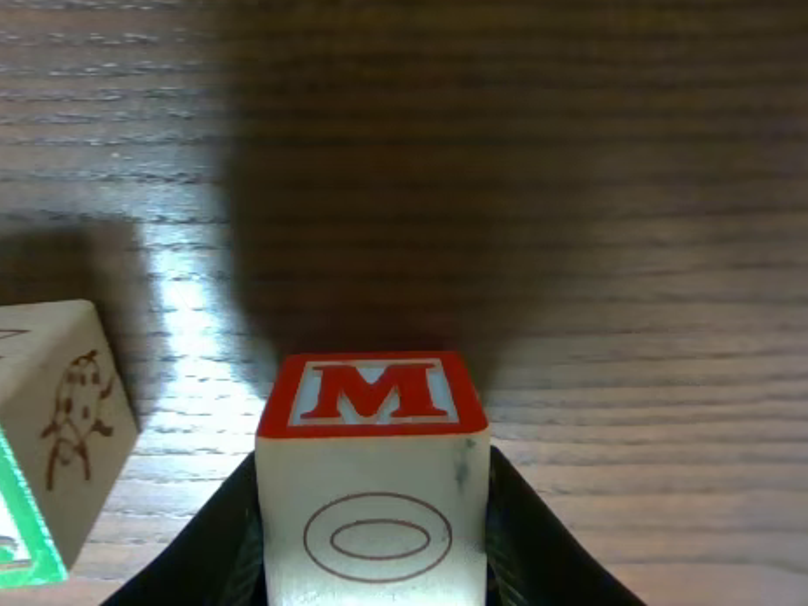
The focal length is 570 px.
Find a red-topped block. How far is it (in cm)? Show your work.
Position in the image: (372, 432)
Opposite edges: (259, 478), (487, 478)
Apparent size = 487 - 259 = 228 px
Physical size ~ 3.0 cm
Distance from the camera = focal length * physical size / apparent size = 570 * 3.0 / 228 = 7.5 cm
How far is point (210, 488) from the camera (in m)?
0.11
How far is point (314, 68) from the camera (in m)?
0.08
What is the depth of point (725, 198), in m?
0.09
